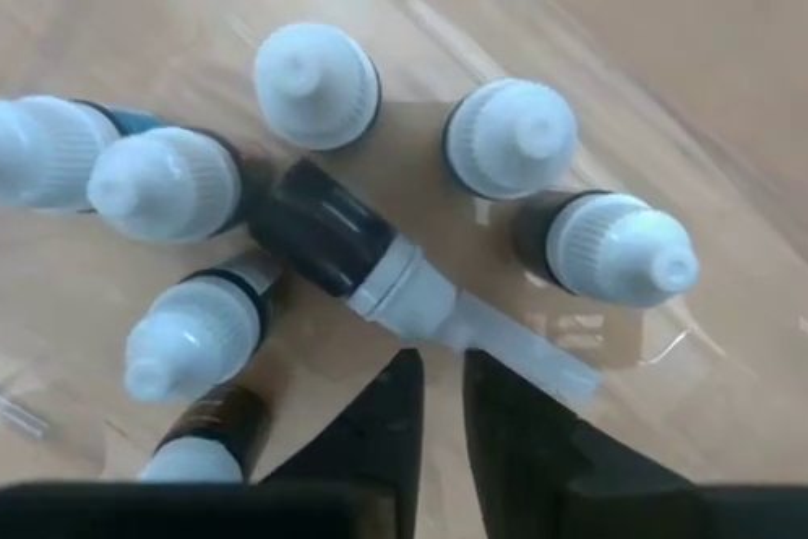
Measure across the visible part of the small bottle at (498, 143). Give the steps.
Actual size ~ 2.0 cm
Edges: (448, 163), (572, 114)
Apparent size = sqrt((572 - 448)**2 + (163 - 114)**2) = 133 px
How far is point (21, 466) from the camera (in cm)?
13.0
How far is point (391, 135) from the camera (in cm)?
11.0
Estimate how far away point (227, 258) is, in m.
0.116
